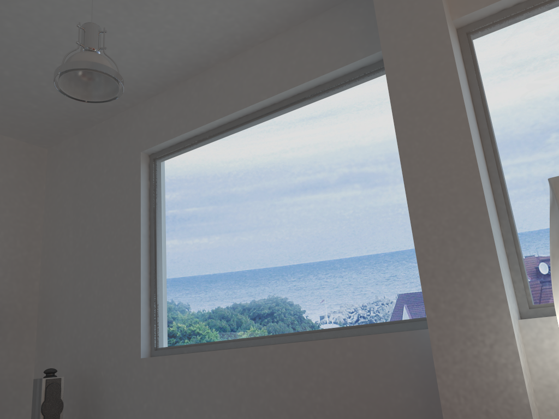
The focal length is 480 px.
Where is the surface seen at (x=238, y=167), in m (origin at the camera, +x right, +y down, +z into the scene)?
(-0.33, -0.34, 3.88)

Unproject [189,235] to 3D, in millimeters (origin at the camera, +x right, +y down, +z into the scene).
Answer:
(-753, 216, 4034)

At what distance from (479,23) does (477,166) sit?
1.05m

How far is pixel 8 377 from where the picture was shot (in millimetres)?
4440

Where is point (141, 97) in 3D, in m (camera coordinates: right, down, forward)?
(-1.27, -1.03, 4.46)

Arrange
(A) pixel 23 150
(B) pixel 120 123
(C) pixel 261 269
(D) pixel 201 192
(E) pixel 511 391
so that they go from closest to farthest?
(E) pixel 511 391
(C) pixel 261 269
(D) pixel 201 192
(B) pixel 120 123
(A) pixel 23 150

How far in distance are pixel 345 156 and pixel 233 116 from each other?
1069 millimetres

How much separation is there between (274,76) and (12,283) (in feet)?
10.6

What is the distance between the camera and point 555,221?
6.93 feet

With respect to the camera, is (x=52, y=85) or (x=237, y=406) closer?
(x=237, y=406)

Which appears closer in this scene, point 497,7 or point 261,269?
point 497,7

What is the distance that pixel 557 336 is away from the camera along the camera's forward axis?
2345 mm

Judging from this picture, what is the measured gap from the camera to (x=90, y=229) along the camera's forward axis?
459 cm

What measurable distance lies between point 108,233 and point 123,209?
275mm

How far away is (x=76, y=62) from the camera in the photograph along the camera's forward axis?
2.64m

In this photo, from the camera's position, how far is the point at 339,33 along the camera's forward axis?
3429mm

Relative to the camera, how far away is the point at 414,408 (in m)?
2.65

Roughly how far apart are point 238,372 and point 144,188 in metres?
1.90

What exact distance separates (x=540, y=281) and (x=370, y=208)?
1071 millimetres

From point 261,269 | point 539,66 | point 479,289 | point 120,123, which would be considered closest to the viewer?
point 479,289

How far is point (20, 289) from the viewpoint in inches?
186

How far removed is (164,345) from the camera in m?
3.95
